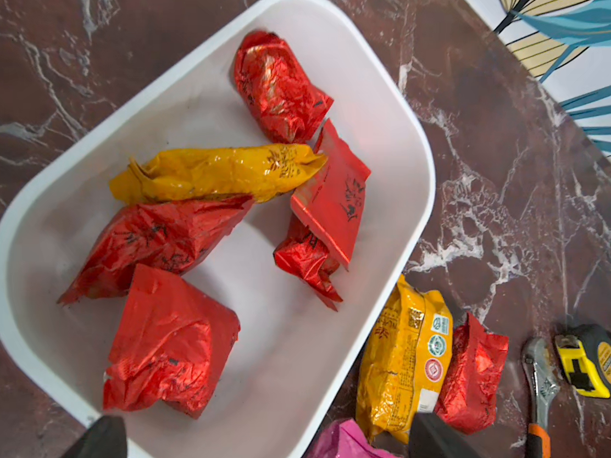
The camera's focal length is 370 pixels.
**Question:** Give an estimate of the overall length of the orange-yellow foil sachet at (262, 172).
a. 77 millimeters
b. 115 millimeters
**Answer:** b.

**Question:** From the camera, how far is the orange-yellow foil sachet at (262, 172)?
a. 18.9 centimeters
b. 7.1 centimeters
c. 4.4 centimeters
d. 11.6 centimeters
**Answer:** a.

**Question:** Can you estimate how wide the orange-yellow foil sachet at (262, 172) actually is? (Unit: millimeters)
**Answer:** 24 millimeters.

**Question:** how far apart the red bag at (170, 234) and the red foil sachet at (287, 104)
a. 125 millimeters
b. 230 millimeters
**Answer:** a.

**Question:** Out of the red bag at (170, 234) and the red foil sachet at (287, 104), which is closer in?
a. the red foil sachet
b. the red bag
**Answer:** b.

